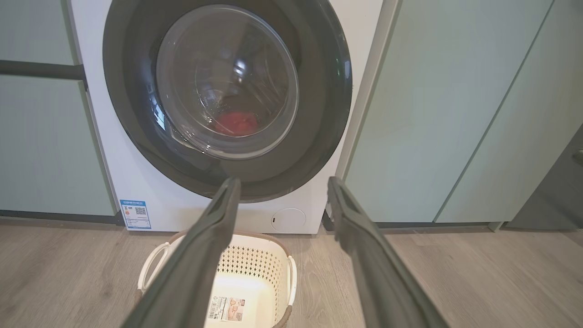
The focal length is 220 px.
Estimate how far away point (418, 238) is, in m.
0.871
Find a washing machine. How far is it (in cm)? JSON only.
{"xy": [160, 205], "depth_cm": 63.6}
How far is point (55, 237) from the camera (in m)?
0.655
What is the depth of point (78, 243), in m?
0.652
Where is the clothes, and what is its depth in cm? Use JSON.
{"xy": [236, 122], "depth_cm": 55.9}
